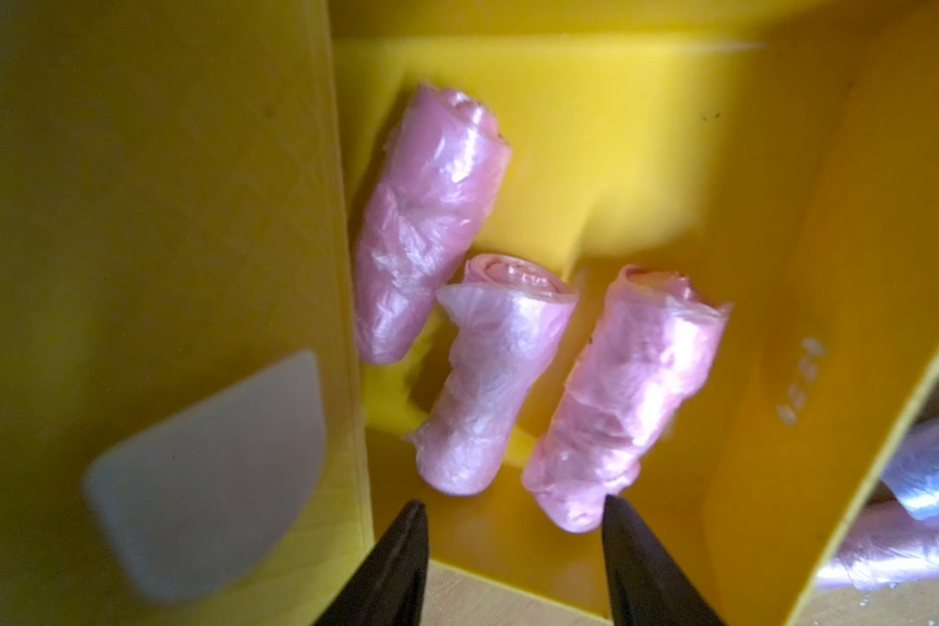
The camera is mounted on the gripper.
* **in-plane offset from the tool axis to the crinkly pink plastic roll at (895, 549):** Right 213 mm, then down 106 mm
* **the crinkly pink plastic roll at (895, 549) approach-axis distance ahead of gripper:** 56 mm
